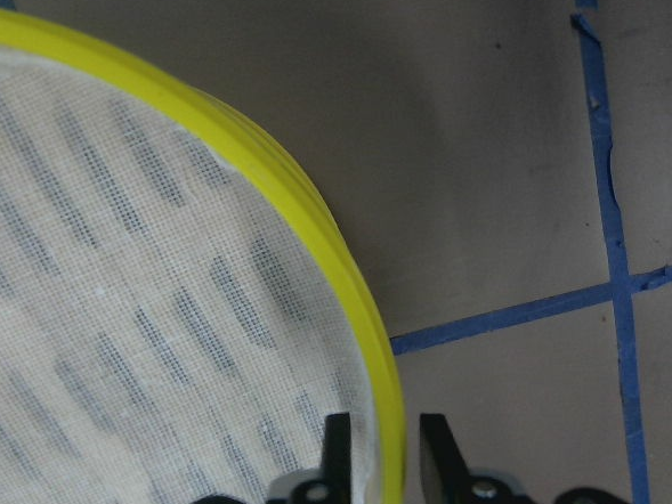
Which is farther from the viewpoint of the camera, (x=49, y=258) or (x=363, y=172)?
(x=363, y=172)

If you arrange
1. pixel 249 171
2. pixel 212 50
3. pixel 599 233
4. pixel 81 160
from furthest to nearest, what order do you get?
pixel 599 233 > pixel 212 50 > pixel 81 160 > pixel 249 171

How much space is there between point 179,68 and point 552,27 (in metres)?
0.164

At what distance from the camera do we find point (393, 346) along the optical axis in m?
0.259

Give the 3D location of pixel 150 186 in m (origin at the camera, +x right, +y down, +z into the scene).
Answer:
(-0.052, -0.018, 0.150)

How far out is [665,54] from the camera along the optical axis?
24.1 centimetres

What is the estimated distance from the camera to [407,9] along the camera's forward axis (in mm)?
228

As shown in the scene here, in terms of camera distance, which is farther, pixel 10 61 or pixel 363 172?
pixel 363 172

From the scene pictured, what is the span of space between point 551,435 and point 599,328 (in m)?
0.062

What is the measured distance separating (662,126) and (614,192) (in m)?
0.037

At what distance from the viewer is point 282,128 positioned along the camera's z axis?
0.766 ft

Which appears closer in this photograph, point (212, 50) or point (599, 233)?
point (212, 50)

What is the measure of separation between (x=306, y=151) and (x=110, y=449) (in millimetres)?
140

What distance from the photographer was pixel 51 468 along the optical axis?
0.544 ft

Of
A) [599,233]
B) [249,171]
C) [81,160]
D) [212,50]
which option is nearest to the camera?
[249,171]

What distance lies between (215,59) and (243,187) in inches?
3.95

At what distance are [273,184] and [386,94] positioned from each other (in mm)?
135

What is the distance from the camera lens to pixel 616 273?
0.261 metres

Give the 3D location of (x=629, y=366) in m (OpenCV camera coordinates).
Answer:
(0.153, 0.060, 0.272)

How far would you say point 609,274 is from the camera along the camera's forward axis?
26.1 centimetres

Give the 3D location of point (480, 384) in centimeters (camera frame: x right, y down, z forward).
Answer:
(7.3, 6.7, 26.7)

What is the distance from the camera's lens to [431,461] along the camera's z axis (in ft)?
0.437

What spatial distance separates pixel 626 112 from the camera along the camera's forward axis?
24.5 centimetres
